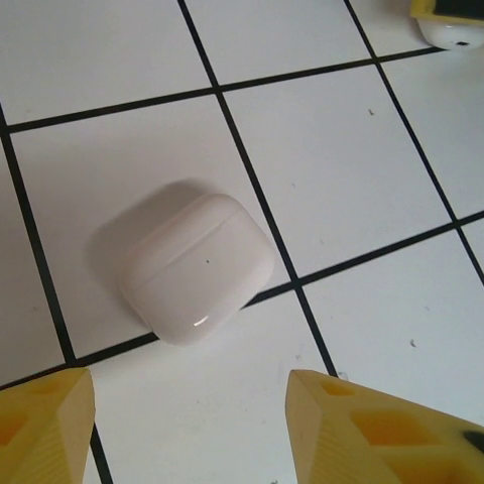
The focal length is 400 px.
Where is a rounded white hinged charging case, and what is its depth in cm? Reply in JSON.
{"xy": [193, 272], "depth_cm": 14.9}
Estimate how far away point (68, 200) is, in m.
0.16
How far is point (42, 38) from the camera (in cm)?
17.9
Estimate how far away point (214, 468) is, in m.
0.15
